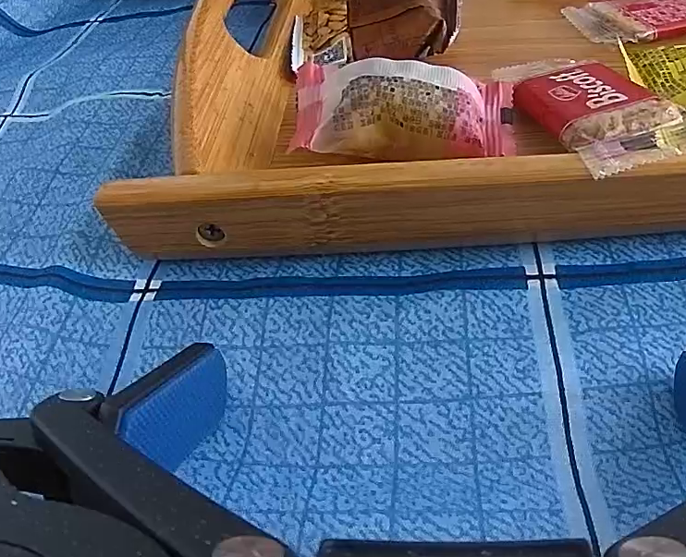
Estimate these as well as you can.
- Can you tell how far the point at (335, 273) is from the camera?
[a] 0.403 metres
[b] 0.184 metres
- b
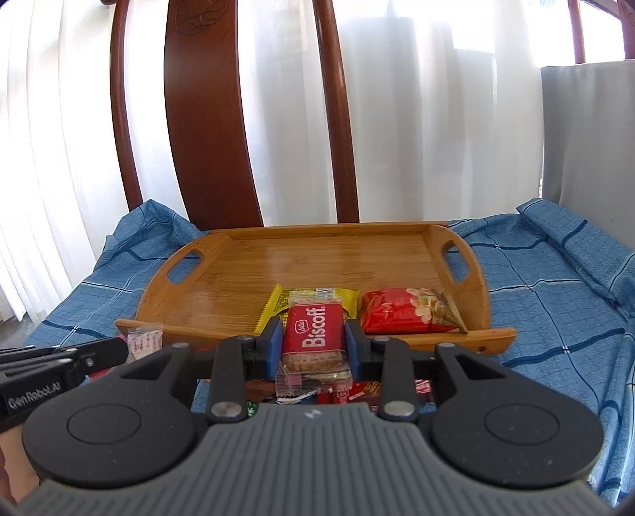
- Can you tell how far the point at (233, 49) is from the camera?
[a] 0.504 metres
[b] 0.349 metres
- b
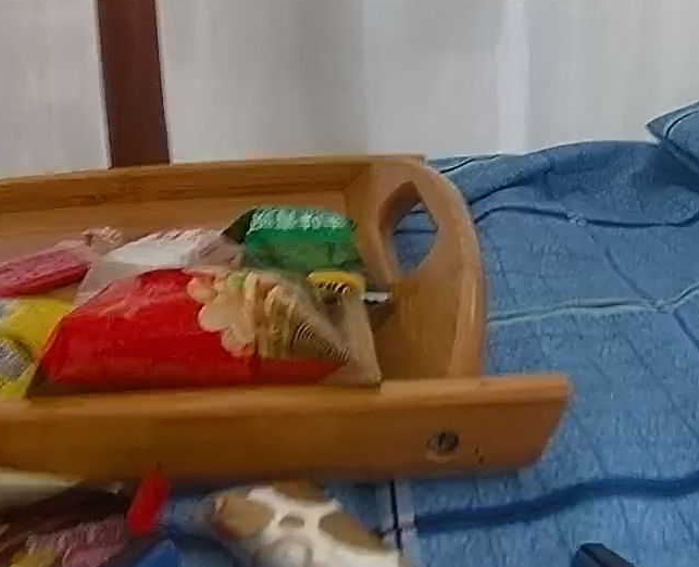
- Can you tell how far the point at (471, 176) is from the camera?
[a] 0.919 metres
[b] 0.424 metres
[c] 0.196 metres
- b
